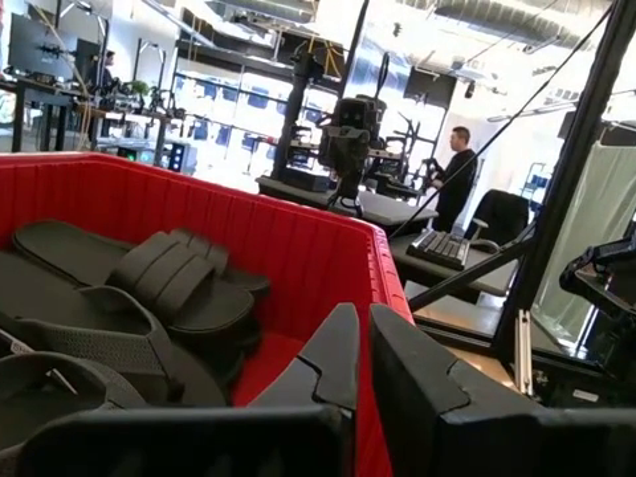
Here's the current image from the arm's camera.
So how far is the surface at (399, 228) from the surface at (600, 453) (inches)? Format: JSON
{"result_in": 48.9}
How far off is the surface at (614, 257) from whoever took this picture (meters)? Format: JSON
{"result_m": 0.792}
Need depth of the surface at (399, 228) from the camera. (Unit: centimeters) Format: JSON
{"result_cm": 125.8}
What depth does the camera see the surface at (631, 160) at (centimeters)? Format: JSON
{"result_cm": 334.1}
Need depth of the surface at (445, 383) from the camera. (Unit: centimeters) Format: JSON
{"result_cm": 6.5}
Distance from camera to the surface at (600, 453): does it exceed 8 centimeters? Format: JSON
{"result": false}
